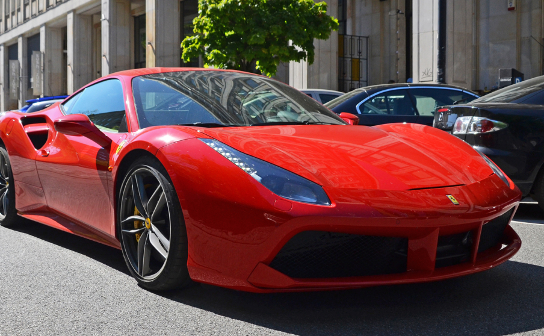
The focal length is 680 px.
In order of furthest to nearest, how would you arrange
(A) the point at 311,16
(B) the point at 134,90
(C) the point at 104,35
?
1. (C) the point at 104,35
2. (A) the point at 311,16
3. (B) the point at 134,90

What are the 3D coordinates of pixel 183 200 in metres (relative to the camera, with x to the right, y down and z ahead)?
(-0.43, 0.16, 3.37)

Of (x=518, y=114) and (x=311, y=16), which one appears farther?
(x=311, y=16)

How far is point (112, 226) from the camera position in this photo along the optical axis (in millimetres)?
4084

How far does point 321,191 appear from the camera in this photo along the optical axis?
120 inches

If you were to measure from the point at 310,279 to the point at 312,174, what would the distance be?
1.55 feet

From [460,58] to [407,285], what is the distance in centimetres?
1521

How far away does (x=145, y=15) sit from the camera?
119 ft

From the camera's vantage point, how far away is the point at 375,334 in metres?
2.99

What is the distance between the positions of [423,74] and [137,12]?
25.4 metres

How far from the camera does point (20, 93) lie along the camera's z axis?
165 ft

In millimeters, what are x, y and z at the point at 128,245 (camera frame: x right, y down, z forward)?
(-829, 446, 3959)

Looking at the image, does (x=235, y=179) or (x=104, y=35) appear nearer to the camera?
(x=235, y=179)

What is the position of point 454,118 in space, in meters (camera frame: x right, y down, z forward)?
(1.76, -0.48, 6.57)

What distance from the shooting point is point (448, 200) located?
3.19 metres

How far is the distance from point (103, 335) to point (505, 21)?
19.4 metres

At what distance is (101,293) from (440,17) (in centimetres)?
1123

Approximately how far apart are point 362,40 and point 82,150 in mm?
21174

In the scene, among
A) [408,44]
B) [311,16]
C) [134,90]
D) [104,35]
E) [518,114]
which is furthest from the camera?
[104,35]

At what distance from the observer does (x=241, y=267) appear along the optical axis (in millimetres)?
3144

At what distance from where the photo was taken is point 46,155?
5.02m

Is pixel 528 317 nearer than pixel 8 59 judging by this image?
Yes

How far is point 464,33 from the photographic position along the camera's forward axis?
59.5 ft
